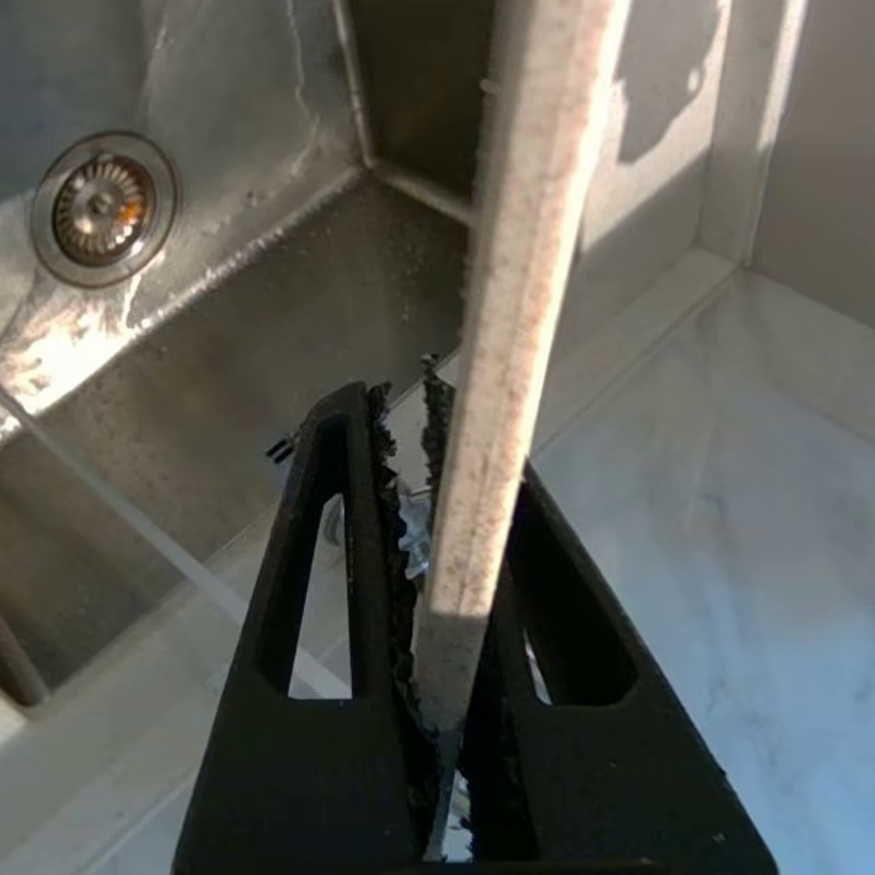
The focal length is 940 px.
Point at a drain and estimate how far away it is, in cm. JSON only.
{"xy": [103, 207], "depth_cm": 65.7}
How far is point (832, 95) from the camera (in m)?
0.662
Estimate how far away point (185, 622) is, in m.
0.615
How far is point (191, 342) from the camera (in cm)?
73.1
